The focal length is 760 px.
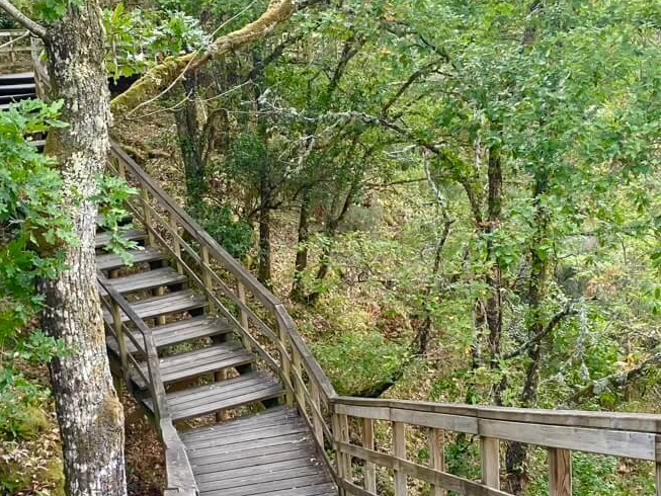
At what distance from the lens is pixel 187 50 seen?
7.03 m

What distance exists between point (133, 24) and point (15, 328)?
2.74 metres

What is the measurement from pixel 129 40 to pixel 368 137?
6.01 m

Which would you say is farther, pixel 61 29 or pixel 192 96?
pixel 192 96

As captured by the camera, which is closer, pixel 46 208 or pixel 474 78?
pixel 46 208

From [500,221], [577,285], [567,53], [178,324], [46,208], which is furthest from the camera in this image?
[577,285]

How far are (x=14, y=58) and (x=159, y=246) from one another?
6543 millimetres

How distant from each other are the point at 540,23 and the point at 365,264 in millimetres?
5300

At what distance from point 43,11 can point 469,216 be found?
7588 millimetres

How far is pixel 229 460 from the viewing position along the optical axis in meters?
8.49

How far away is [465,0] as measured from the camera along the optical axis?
907cm

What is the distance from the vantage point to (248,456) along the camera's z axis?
858 cm

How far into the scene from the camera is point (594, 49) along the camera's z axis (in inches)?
301

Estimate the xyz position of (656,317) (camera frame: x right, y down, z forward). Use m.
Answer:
(3.89, 0.85, 9.57)

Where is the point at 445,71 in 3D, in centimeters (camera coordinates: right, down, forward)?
(138, -217, 955)

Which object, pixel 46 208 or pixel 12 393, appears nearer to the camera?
pixel 46 208

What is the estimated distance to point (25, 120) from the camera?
4105 mm

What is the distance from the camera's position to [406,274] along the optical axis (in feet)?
39.2

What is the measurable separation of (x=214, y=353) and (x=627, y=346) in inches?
218

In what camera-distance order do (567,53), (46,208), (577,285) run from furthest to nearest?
1. (577,285)
2. (567,53)
3. (46,208)

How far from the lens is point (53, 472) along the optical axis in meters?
8.21

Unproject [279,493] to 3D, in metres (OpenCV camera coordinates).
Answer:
(-0.55, 2.54, 7.75)

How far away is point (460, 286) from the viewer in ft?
30.5
